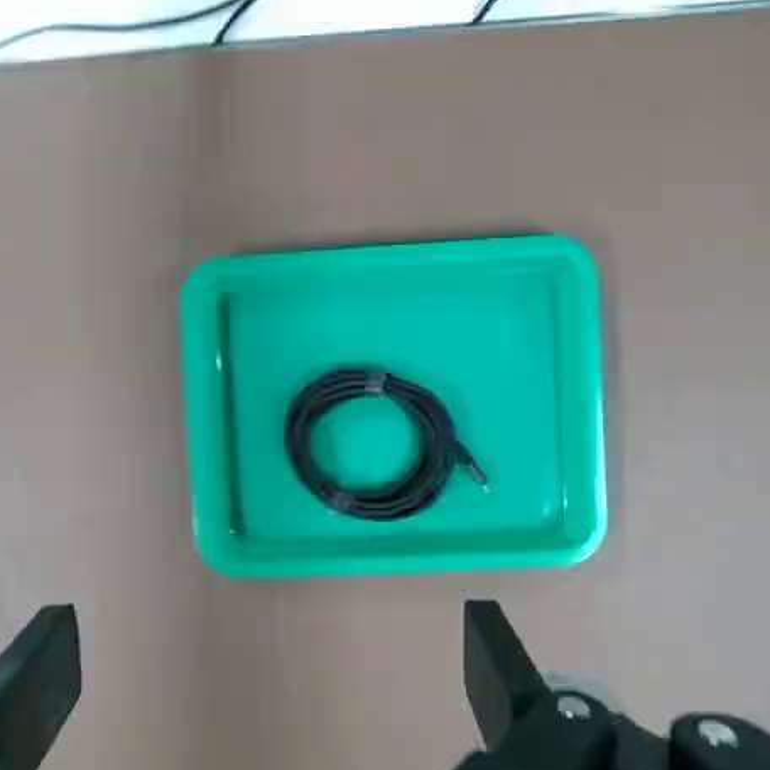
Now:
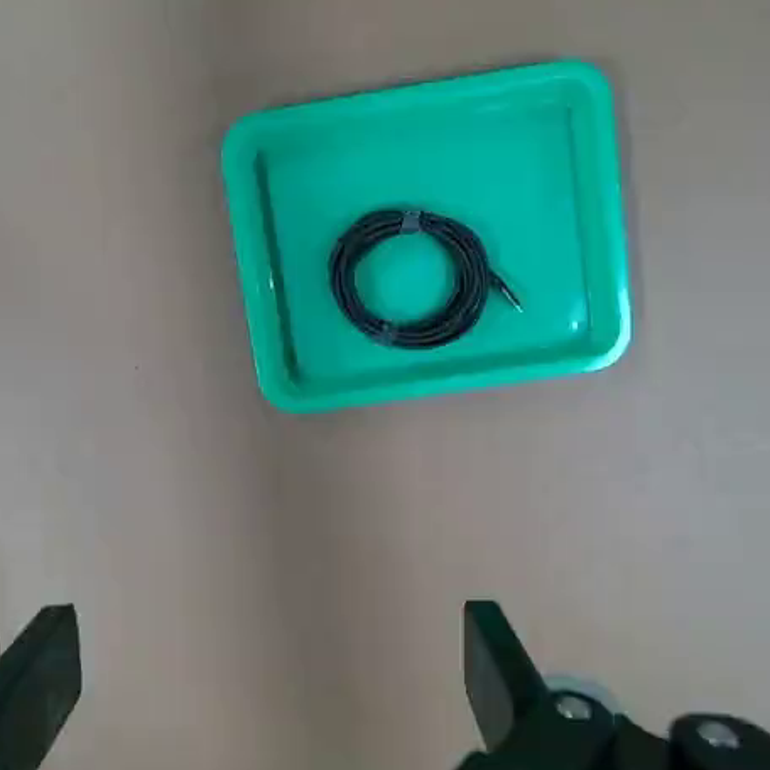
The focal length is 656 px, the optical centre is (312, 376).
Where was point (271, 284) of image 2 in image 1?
[221, 434]
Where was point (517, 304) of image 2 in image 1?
[484, 483]
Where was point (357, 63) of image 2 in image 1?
[335, 214]
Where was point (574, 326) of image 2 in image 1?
[546, 514]
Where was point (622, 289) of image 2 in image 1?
[600, 481]
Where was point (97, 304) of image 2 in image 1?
[36, 433]
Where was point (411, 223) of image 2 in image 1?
[375, 386]
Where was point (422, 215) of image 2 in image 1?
[388, 378]
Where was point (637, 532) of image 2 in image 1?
hidden
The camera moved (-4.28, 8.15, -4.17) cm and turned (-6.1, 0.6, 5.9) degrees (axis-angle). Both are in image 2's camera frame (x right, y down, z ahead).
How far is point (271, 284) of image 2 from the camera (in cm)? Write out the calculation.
Same point in image 1: (221, 434)
Lens distortion: small
With the camera's turn undone = (221, 434) rotated by (6.1, -0.6, -5.9) degrees = (217, 374)
Shift in y = 374 − 284 = 90 px
Pixels from centre = 374 − 376 = -2 px
Depth = (focal length × move down − pixels from centre × move ahead) / shift = (656 × 8.15 − (-2) × (-4.17)) / 90 = (5346.4 − 8.34) / 90 = 5338.06 / 90 = 59.3 cm
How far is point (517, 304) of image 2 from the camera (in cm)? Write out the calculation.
Same point in image 1: (484, 483)
Lens distortion: small
With the camera's turn undone = (484, 483) rotated by (6.1, -0.6, -5.9) degrees = (481, 395)
Shift in y = 395 − 304 = 91 px
Pixels from centre = 395 − 376 = 19 px
Depth = (focal length × move down − pixels from centre × move ahead) / shift = (656 × 8.15 − 19 × (-4.17)) / 91 = (5346.4 − (-79.23)) / 91 = 5425.63 / 91 = 59.6 cm
